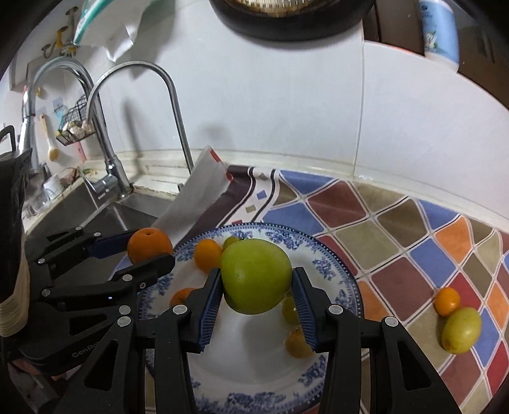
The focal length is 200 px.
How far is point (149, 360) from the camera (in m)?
0.120
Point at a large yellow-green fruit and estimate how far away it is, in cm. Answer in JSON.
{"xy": [255, 267], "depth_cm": 10.1}
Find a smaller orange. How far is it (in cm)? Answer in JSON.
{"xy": [207, 250], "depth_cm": 19.8}
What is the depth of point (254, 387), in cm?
11.2
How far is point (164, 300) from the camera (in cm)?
17.4
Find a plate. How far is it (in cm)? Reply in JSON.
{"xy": [246, 373], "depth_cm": 12.4}
